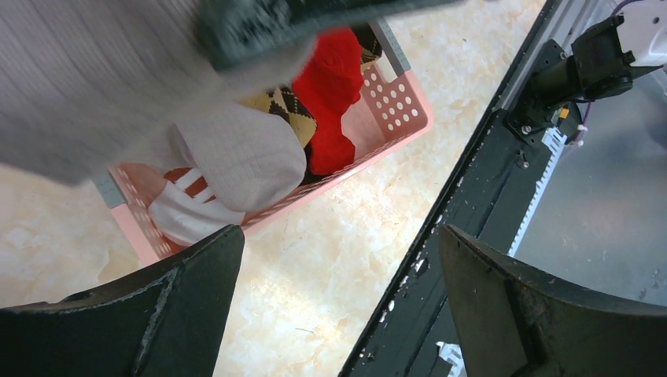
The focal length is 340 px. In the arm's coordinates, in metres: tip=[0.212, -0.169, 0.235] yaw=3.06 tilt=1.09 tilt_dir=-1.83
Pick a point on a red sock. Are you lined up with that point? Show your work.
Red sock: at (329, 82)
Spot straight below the gripper: (269, 245)
Offset right in the image ≈ 0.038 m
Offset up in the image ≈ 0.149 m
Image right, in the arm's axes = (cos(yaw), sin(yaw)) = (cos(3.06), sin(3.06)) = (-0.997, 0.082)
Image up, in the arm's axes = (-sin(yaw), cos(yaw)) = (-0.082, -0.997)
Move = offset right × image right + offset up × image up = 0.038 × (-0.997, 0.082) + 0.149 × (-0.082, -0.997) = (-0.050, -0.145) m
Target = tip + move = (0.212, -0.169) + (-0.050, -0.145) = (0.162, -0.314) m
Length of the move = √((-0.050)² + (-0.145)²) = 0.153 m
Lined up (within 0.02 m)? 0.153 ≥ 0.02, so no
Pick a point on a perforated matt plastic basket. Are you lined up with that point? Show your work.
Perforated matt plastic basket: at (388, 119)
Spot straight below the gripper: (269, 245)
Offset right in the image ≈ 0.127 m
Offset up in the image ≈ 0.147 m
Image right, in the arm's axes = (cos(yaw), sin(yaw)) = (cos(3.06), sin(3.06)) = (-0.997, 0.082)
Image up, in the arm's axes = (-sin(yaw), cos(yaw)) = (-0.082, -0.997)
Move = offset right × image right + offset up × image up = 0.127 × (-0.997, 0.082) + 0.147 × (-0.082, -0.997) = (-0.139, -0.136) m
Target = tip + move = (0.212, -0.169) + (-0.139, -0.136) = (0.073, -0.305) m
Length of the move = √((-0.139)² + (-0.136)²) = 0.194 m
Lined up (within 0.02 m)? 0.194 ≥ 0.02, so no
